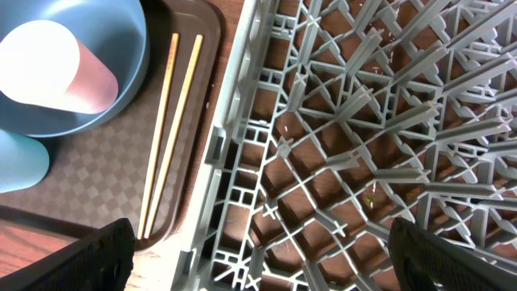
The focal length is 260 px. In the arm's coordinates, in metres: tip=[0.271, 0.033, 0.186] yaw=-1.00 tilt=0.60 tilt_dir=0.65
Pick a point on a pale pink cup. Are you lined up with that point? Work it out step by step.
Pale pink cup: pixel (56, 77)
Going straight down, the gripper lands at: (265, 207)
Gap right in the picture: about -0.178 m
Gap up in the picture: about 0.111 m
Picture right, in the arm's axes = (cos(yaw), sin(yaw)) = (cos(-1.00), sin(-1.00)) = (0.540, -0.841)
Picture up, in the arm's axes = (-sin(yaw), cos(yaw)) = (0.841, 0.540)
Move = gap right * picture right + gap up * picture up = -0.178 * (0.540, -0.841) + 0.111 * (0.841, 0.540) = (-0.003, 0.210) m
Goal = tip + move = (0.271, 0.033) + (-0.003, 0.210) = (0.268, 0.243) m
Length of the move = sqrt((-0.003)^2 + 0.210^2) = 0.210 m
Lined up (within 0.02 m)? 0.210 >= 0.02, so no
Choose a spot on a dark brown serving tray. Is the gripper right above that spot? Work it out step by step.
Dark brown serving tray: pixel (89, 192)
Going straight down, the gripper lands at: (265, 207)
Gap right in the picture: about -0.202 m
Gap up in the picture: about 0.011 m
Picture right, in the arm's axes = (cos(yaw), sin(yaw)) = (cos(-1.00), sin(-1.00)) = (0.540, -0.841)
Picture up, in the arm's axes = (-sin(yaw), cos(yaw)) = (0.841, 0.540)
Move = gap right * picture right + gap up * picture up = -0.202 * (0.540, -0.841) + 0.011 * (0.841, 0.540) = (-0.100, 0.176) m
Goal = tip + move = (0.271, 0.033) + (-0.100, 0.176) = (0.171, 0.209) m
Length of the move = sqrt((-0.100)^2 + 0.176^2) = 0.202 m
Lined up (within 0.02 m)? 0.202 >= 0.02, so no
